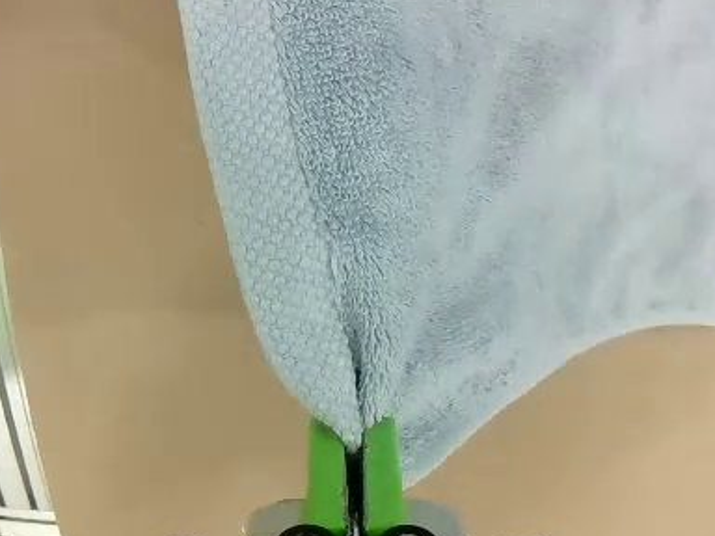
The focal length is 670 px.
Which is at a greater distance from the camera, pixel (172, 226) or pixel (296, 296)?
pixel (172, 226)
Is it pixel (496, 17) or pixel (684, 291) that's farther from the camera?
pixel (684, 291)
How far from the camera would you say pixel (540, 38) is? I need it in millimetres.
219
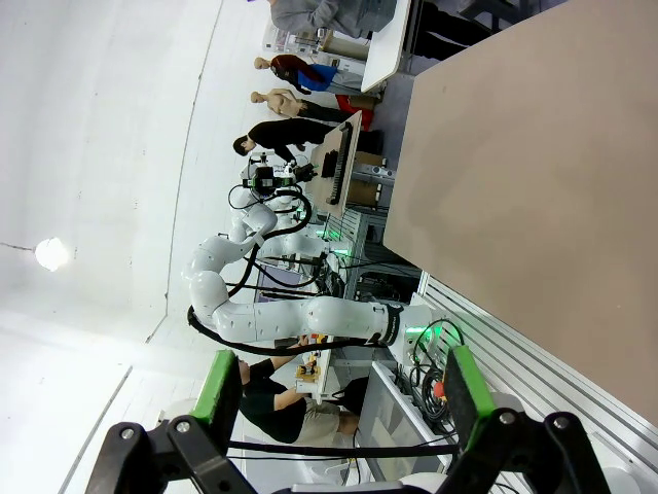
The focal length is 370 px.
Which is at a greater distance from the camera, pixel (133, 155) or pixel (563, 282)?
pixel (133, 155)
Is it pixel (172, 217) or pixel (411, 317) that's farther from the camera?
pixel (172, 217)
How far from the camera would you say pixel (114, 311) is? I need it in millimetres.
5071
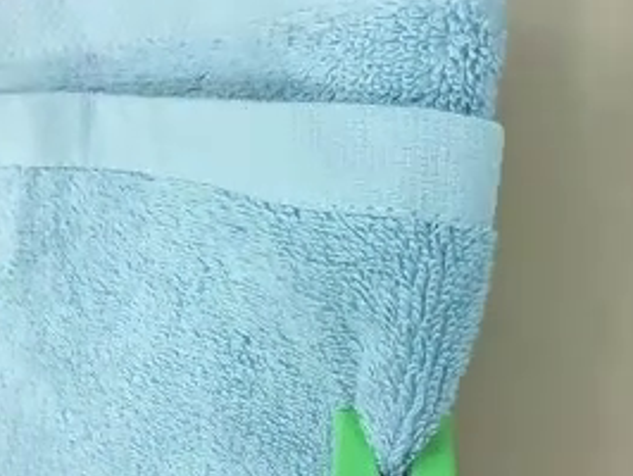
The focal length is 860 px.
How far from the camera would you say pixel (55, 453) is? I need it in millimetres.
193
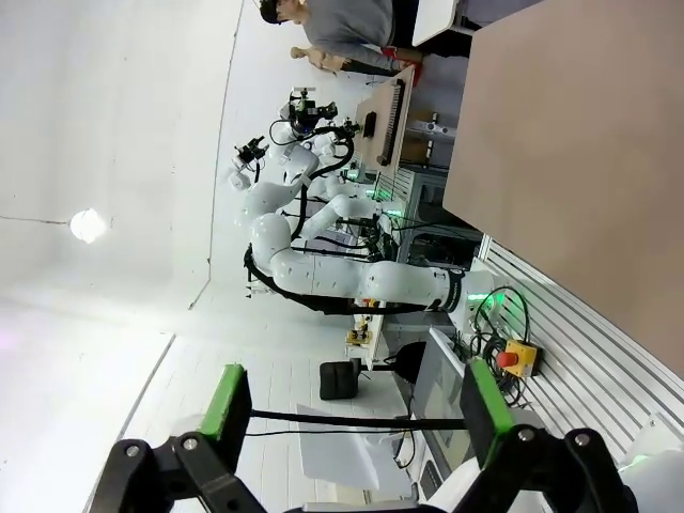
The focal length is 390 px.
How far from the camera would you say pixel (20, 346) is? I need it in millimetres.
3176
